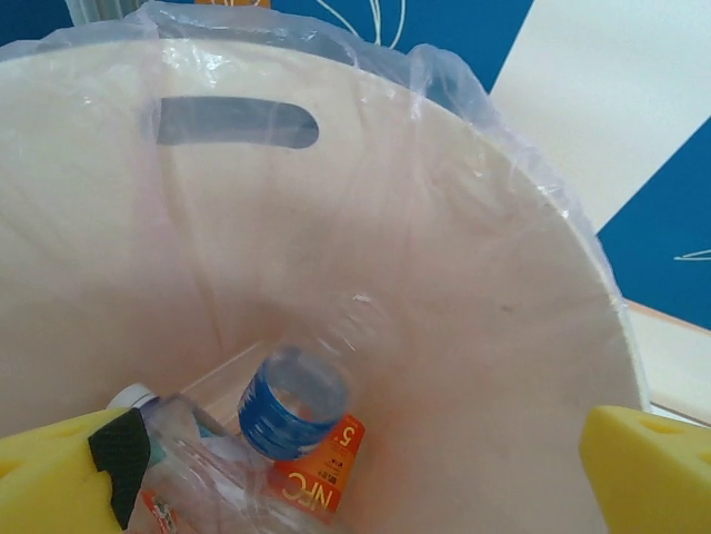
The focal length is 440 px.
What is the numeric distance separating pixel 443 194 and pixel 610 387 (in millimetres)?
105

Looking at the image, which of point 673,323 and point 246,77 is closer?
point 246,77

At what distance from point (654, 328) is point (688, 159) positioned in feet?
0.601

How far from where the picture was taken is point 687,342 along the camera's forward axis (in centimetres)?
39.6

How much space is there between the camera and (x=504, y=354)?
19.6cm

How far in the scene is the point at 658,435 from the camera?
0.074 meters

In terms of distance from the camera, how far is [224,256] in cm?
26.5

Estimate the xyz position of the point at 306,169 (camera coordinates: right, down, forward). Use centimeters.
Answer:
(-2.6, -5.0, 22.7)

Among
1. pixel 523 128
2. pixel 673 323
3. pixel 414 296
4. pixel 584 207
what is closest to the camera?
pixel 414 296

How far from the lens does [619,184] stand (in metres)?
0.304

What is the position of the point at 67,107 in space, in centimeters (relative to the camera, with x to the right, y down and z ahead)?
(-11.8, -6.5, 17.6)

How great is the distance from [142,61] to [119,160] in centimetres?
4.9

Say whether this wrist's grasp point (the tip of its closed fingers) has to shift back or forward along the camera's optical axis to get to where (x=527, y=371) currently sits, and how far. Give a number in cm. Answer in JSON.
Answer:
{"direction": "forward", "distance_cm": 9.0}

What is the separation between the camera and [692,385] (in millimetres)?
437

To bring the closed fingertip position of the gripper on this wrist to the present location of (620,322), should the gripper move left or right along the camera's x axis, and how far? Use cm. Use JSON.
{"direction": "right", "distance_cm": 8.6}

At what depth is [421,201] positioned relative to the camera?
0.215 metres

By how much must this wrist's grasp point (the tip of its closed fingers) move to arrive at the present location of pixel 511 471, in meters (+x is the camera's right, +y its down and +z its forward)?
(0.064, 0.051, 0.089)

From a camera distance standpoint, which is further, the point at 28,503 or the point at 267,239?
the point at 267,239

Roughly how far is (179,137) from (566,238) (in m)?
0.179

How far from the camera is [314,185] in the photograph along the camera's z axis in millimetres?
233

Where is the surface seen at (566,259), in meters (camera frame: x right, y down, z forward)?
(0.079, -0.002, 0.163)

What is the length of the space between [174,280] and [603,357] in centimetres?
22.3

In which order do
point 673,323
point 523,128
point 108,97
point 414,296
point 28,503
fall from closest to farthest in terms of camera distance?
point 28,503 < point 108,97 < point 414,296 < point 523,128 < point 673,323

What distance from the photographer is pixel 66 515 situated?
0.232ft

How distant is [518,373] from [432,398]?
0.068 m

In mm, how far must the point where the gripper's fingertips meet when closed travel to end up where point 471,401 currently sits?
138

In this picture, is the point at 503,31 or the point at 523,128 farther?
the point at 523,128
